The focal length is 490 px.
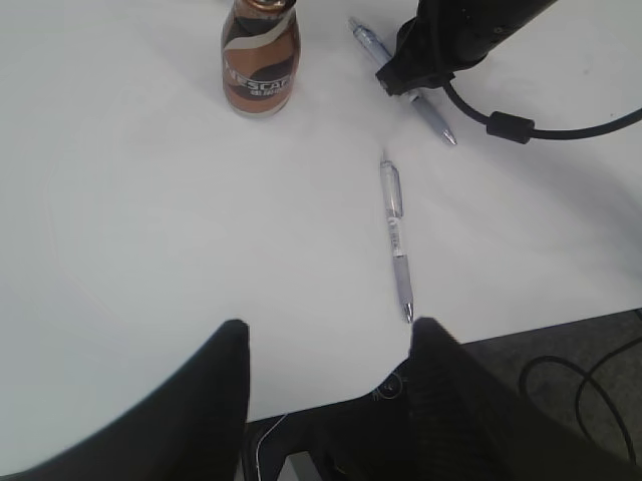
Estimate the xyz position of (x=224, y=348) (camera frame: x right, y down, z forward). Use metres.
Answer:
(-0.020, 0.025, 0.101)

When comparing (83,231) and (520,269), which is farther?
(520,269)

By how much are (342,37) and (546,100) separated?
0.673 ft

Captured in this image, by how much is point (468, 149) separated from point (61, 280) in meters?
0.354

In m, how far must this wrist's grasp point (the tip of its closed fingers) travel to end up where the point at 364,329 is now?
0.287

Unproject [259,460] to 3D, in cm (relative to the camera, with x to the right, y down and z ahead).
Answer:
(-12.8, 48.4, 102.0)

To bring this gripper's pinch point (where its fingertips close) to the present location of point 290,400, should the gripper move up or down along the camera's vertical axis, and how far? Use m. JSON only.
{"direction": "down", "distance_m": 0.103}

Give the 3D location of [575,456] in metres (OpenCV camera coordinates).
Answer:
(0.033, 0.031, 0.066)

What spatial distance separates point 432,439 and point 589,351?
1466mm

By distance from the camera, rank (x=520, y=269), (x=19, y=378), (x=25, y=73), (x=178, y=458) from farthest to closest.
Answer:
(x=520, y=269)
(x=25, y=73)
(x=19, y=378)
(x=178, y=458)

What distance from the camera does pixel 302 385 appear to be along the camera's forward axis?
0.382 m

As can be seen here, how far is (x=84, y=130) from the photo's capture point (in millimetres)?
391

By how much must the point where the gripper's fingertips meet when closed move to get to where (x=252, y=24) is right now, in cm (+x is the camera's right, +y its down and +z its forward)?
(-4.6, -15.6, 18.8)

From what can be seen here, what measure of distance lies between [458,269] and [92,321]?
0.965ft

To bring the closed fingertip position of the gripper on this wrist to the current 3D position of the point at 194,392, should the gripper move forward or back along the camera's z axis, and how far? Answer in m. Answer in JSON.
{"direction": "back", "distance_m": 0.036}

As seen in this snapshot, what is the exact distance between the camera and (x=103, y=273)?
0.371 meters

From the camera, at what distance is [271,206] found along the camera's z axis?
406mm

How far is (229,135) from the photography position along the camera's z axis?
0.412 metres

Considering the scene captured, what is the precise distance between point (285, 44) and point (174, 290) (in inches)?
7.79

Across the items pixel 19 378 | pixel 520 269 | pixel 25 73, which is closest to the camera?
pixel 19 378

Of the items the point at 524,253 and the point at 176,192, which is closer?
the point at 176,192

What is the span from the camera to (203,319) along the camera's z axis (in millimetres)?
378

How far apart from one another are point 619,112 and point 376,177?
0.861ft

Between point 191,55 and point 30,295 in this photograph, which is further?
point 191,55

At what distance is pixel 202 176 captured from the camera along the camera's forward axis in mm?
401

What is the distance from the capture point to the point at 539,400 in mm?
1299

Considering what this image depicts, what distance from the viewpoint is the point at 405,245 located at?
42.2 cm
